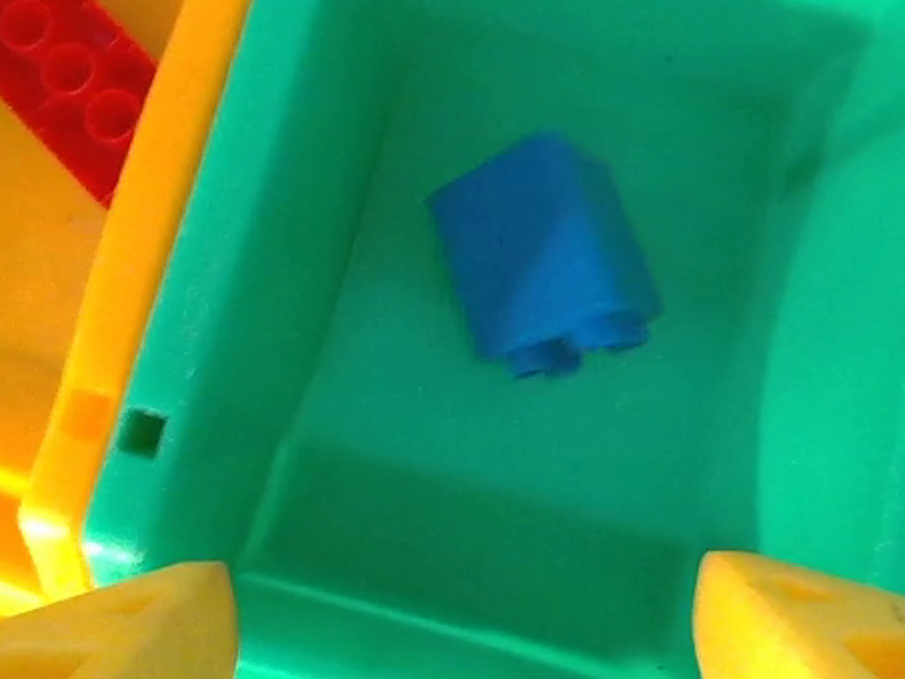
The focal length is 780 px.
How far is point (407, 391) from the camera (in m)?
0.189
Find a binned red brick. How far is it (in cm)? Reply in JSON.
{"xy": [55, 67], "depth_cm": 18.1}
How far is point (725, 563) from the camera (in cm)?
8.6
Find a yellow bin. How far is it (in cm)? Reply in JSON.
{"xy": [197, 119], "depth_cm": 12.1}
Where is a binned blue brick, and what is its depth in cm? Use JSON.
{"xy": [537, 255], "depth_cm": 16.9}
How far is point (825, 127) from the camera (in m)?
0.171
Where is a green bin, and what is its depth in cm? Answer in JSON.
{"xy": [895, 219], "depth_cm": 13.0}
